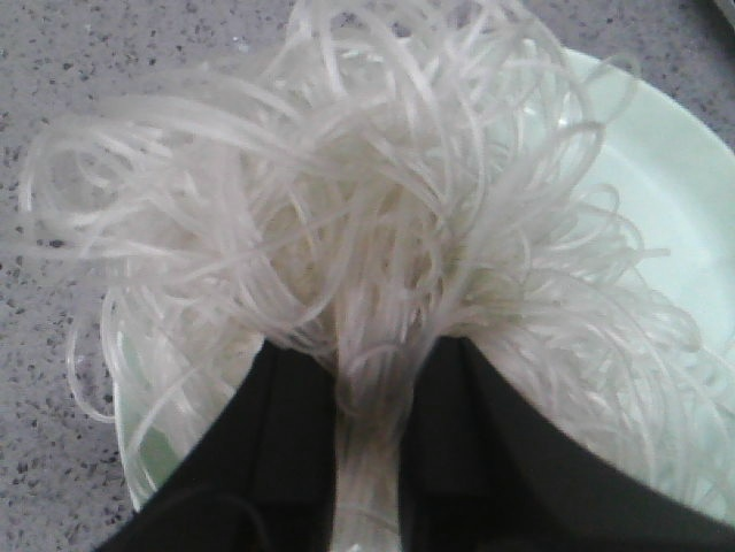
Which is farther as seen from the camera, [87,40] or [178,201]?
[87,40]

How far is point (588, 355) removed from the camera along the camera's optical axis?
13.8 centimetres

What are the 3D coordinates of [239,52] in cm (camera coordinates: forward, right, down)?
(19.9, -4.5, -6.9)

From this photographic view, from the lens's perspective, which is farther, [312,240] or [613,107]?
[613,107]

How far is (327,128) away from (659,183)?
0.339 ft

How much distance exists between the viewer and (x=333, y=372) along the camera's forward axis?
10.7 centimetres

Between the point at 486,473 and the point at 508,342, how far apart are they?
0.051 m

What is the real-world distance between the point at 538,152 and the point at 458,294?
0.048 m

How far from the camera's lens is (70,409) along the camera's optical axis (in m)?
0.173

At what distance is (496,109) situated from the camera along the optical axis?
0.447 feet

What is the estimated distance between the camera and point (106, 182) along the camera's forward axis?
6.36 inches

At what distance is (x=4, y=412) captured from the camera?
174 millimetres

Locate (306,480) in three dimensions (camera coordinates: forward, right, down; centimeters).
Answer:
(7.5, -0.8, 3.0)

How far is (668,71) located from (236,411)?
0.171 m

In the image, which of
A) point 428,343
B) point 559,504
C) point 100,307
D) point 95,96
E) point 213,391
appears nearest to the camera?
point 559,504

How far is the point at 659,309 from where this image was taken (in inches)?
6.07

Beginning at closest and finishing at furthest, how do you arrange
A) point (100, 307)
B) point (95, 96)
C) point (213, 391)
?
point (213, 391), point (100, 307), point (95, 96)

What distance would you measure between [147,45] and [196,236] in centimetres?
11.4

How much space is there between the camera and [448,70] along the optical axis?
127 millimetres

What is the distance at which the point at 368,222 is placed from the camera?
112 millimetres

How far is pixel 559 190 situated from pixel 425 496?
0.094 meters

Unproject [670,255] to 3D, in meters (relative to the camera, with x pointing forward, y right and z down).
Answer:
(0.162, 0.086, 0.002)

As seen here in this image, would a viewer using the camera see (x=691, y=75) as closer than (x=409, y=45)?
No
